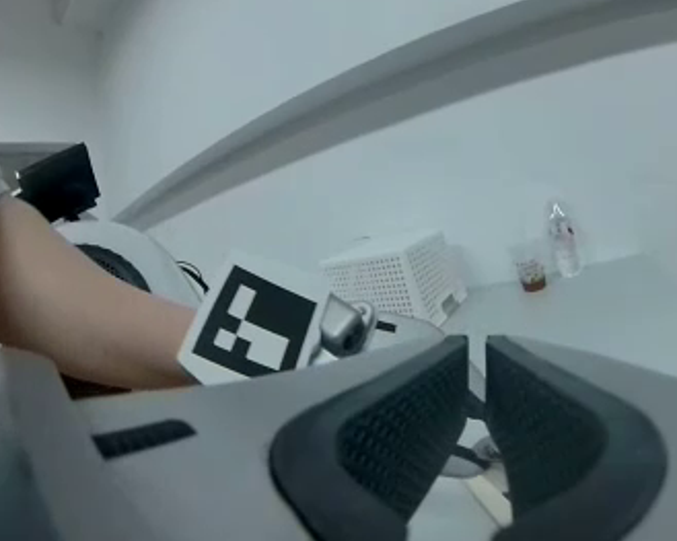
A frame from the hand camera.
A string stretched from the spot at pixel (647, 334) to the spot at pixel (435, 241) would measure 577 mm.
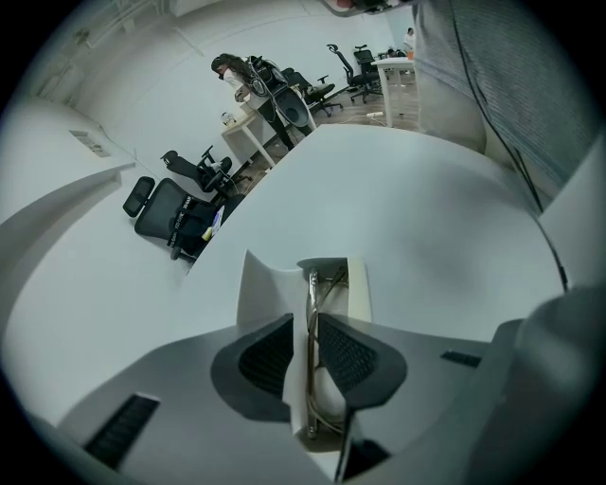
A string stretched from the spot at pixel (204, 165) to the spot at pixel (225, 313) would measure 2145 mm.
